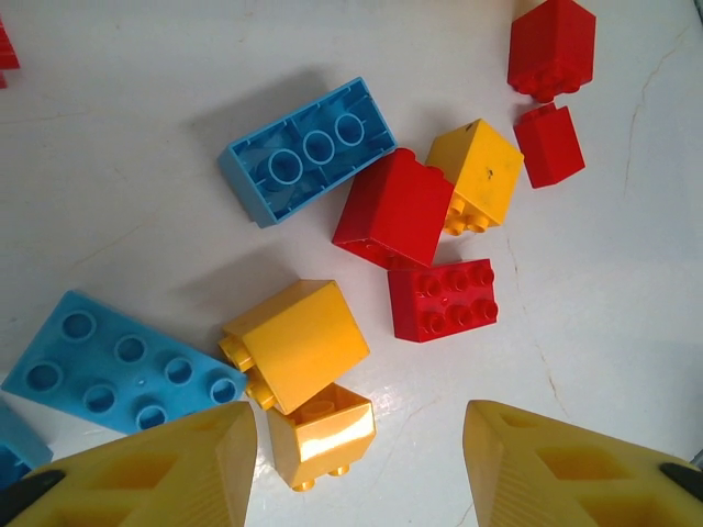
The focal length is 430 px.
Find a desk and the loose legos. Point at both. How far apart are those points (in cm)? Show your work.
Desk: at (110, 66), depth ≈ 15.0 cm
Loose legos: at (390, 209), depth ≈ 16.7 cm
Difference across the image ≈ 11.0 cm
Depth difference = 16.7 - 15.0 = 1.7 cm
Straight-line distance = √(difference across the image² + depth difference²) = √(11.0² + 1.7²) = 11.1 cm
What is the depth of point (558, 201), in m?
0.27
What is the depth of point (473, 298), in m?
0.20
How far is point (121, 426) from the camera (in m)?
0.13
